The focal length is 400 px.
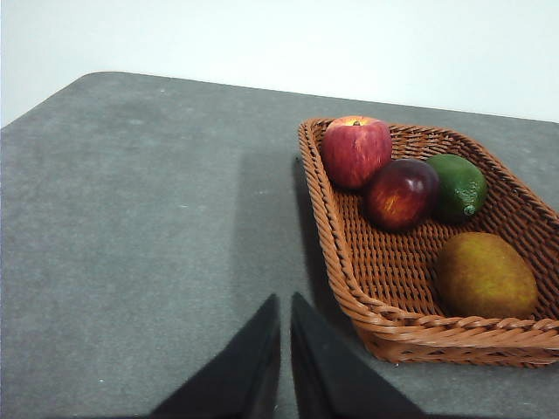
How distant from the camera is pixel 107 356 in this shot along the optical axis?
0.747ft

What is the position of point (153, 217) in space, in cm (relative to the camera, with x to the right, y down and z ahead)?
(-11.5, 0.7, 34.4)

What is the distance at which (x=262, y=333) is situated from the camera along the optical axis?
95mm

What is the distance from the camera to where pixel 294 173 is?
0.448 meters

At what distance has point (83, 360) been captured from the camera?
223 millimetres

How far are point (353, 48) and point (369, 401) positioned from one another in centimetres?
68.3

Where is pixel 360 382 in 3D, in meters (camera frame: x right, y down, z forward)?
(0.014, 0.033, 0.075)

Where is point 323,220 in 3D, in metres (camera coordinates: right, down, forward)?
(0.026, 0.007, 0.271)

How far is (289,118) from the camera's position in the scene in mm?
596

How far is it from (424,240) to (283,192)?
0.473ft

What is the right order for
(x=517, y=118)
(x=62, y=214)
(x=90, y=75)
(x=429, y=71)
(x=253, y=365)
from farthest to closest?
(x=517, y=118), (x=429, y=71), (x=90, y=75), (x=62, y=214), (x=253, y=365)

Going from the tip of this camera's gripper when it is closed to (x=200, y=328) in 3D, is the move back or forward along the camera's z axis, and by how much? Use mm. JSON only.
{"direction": "forward", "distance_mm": 129}

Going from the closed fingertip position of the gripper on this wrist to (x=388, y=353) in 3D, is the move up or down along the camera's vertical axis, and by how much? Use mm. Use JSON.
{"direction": "down", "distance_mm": 55}

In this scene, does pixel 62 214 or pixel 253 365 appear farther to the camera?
pixel 62 214

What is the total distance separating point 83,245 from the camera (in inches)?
11.93

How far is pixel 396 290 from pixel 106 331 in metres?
0.197

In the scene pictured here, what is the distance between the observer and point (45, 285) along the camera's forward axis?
10.49 inches

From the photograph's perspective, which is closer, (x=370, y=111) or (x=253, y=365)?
(x=253, y=365)

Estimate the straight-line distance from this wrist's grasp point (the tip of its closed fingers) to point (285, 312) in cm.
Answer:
15.3

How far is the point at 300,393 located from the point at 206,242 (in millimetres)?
230

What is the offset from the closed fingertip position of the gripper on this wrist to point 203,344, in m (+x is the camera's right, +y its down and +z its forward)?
(-0.052, 0.052, 0.119)

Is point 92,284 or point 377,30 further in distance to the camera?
point 377,30

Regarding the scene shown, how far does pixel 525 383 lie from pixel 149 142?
1.381 feet

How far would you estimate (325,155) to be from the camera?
1.289ft

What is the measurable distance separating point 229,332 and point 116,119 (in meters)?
0.370

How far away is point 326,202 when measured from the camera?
0.288 metres

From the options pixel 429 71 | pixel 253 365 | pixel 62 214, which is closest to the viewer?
pixel 253 365
